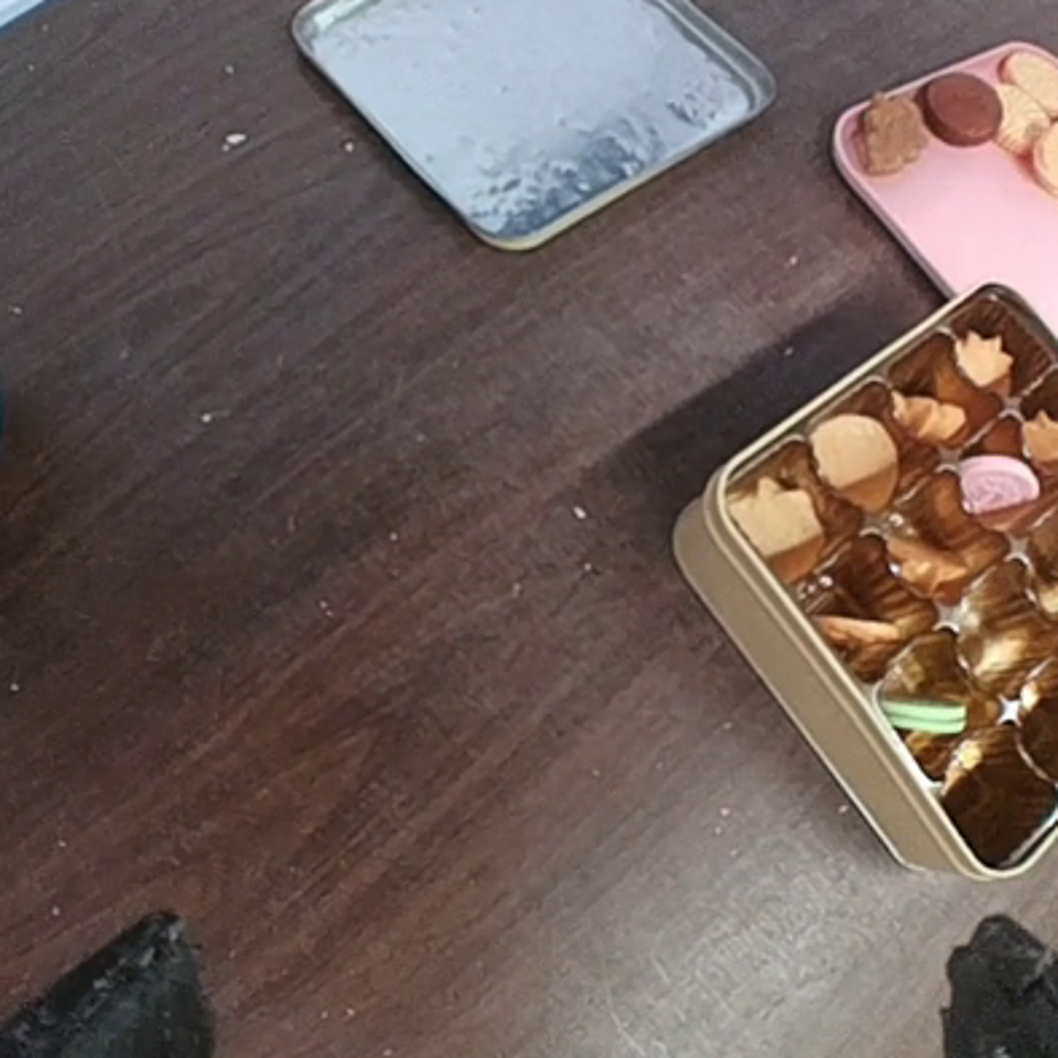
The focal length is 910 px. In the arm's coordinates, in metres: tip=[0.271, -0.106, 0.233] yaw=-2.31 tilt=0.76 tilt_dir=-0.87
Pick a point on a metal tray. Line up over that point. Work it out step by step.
Metal tray: pixel (535, 71)
Where the gripper would land: (500, 863)
Gap right in the image ≈ 0.005 m
Gap up in the image ≈ 0.355 m
Image right, in the arm's axes = (cos(yaw), sin(yaw)) = (cos(-2.31), sin(-2.31)) = (-0.674, -0.739)
Image up, in the arm's axes = (-sin(yaw), cos(yaw)) = (0.739, -0.674)
Move = gap right × image right + gap up × image up = 0.005 × (-0.674, -0.739) + 0.355 × (0.739, -0.674) = (0.259, -0.243) m
Goal = tip + move = (0.271, -0.106) + (0.259, -0.243) = (0.530, -0.349) m
Length of the move = √(0.259² + (-0.243)²) = 0.355 m
Lined up already (within 0.02 m)? 0.355 ≥ 0.02, so no
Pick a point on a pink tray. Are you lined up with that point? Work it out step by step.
Pink tray: pixel (965, 210)
Where the gripper would land: (500, 863)
Gap right in the image ≈ 0.229 m
Gap up in the image ≈ 0.304 m
Image right, in the arm's axes = (cos(yaw), sin(yaw)) = (cos(-2.31), sin(-2.31)) = (-0.674, -0.739)
Image up, in the arm's axes = (-sin(yaw), cos(yaw)) = (0.739, -0.674)
Move = gap right × image right + gap up × image up = 0.229 × (-0.674, -0.739) + 0.304 × (0.739, -0.674) = (0.070, -0.374) m
Goal = tip + move = (0.271, -0.106) + (0.070, -0.374) = (0.341, -0.480) m
Length of the move = √(0.070² + (-0.374)²) = 0.380 m
Lined up (within 0.02 m)? 0.380 ≥ 0.02, so no
